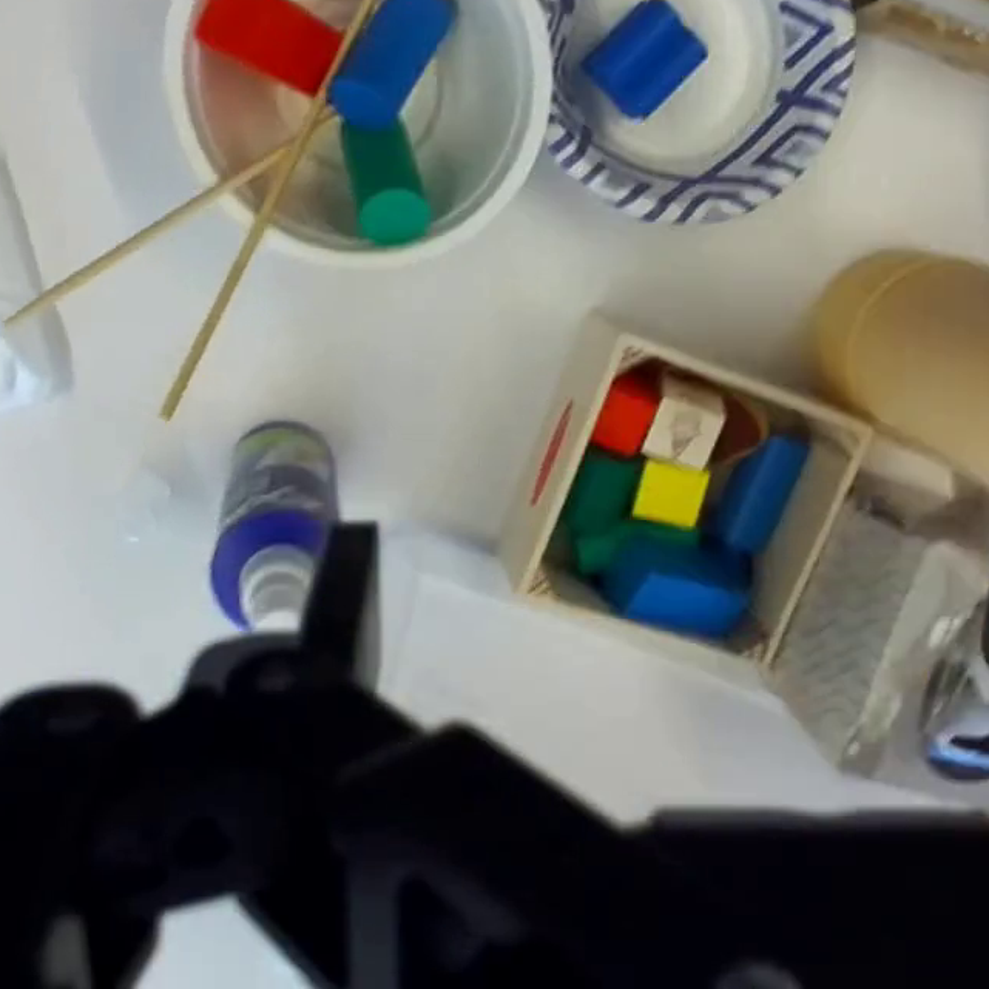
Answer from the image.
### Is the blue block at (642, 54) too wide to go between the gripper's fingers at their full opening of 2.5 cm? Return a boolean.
true

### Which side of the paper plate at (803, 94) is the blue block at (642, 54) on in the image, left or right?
left

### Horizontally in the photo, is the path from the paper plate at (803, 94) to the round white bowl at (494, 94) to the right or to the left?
left

